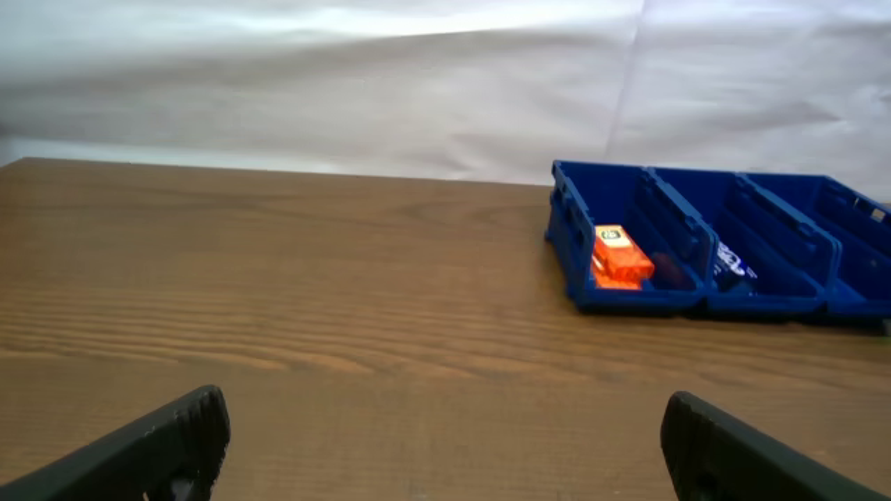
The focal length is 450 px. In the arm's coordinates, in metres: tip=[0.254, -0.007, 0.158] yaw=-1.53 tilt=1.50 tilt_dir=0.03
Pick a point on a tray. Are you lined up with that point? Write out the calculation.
Tray: pixel (703, 238)
Where the gripper would land if it went straight down: below the picture
Offset right in the picture ≈ 0.205 m
Offset up in the picture ≈ 0.262 m
Picture right, in the arm's axes = (cos(yaw), sin(yaw)) = (cos(-1.53), sin(-1.53)) = (0.041, -0.999)
Picture up, in the arm's axes = (-sin(yaw), cos(yaw)) = (0.999, 0.041)
Move = offset right · picture right + offset up · picture up = 0.205 · (0.041, -0.999) + 0.262 · (0.999, 0.041) = (0.270, -0.194) m
New position = tip + move = (0.254, -0.007) + (0.270, -0.194) = (0.524, -0.201) m
Distance to move = √(0.270² + (-0.194)²) = 0.332 m
Lined up (within 0.02 m)? 0.332 ≥ 0.02, so no
